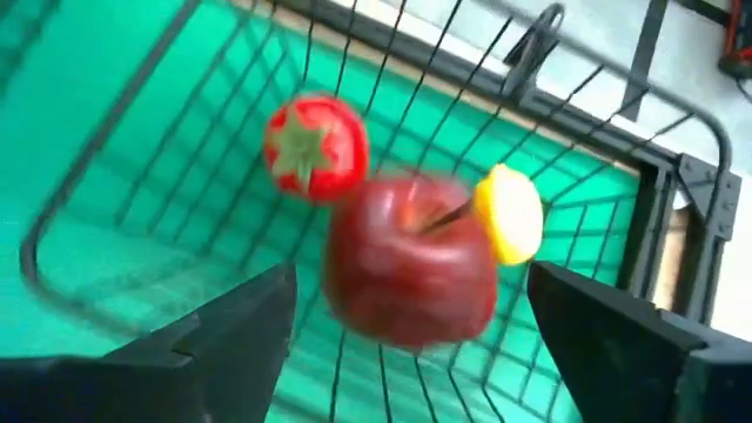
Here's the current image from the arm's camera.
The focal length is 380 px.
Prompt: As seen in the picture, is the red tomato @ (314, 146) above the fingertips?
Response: yes

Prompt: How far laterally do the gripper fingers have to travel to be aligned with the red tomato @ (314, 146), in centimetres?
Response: 5.4 to the left

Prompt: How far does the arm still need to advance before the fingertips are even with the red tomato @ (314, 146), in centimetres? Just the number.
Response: 14.4

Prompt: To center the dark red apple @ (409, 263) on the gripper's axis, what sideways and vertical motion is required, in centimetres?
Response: 0.2 to the right, then 3.3 down

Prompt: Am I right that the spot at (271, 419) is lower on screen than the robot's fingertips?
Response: yes

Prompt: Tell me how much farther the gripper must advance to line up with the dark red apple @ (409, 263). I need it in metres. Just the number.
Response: 0.069

